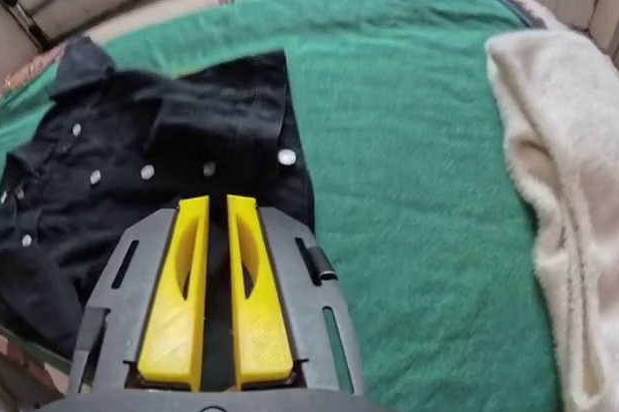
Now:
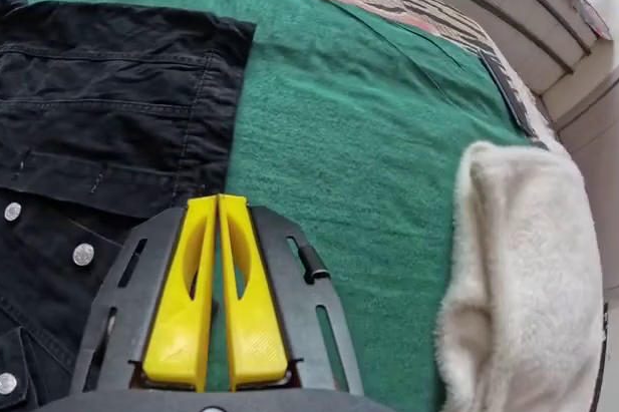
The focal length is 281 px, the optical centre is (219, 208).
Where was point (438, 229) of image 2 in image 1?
[484, 102]
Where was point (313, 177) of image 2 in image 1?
[380, 85]
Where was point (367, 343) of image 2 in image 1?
[453, 175]
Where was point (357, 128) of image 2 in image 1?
[403, 55]
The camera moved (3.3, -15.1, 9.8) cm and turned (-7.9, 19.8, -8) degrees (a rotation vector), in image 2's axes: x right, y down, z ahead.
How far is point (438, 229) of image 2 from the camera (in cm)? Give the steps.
Match in image 1: (484, 102)
Lens distortion: too large to triangulate
Depth ≈ 22.8 cm
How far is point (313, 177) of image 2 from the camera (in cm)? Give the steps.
Match in image 1: (380, 85)
Lens distortion: too large to triangulate
Depth ≈ 24.0 cm
